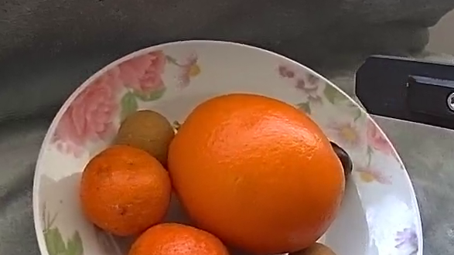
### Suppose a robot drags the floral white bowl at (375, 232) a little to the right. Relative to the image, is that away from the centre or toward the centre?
away from the centre

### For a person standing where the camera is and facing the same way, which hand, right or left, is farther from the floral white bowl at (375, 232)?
left

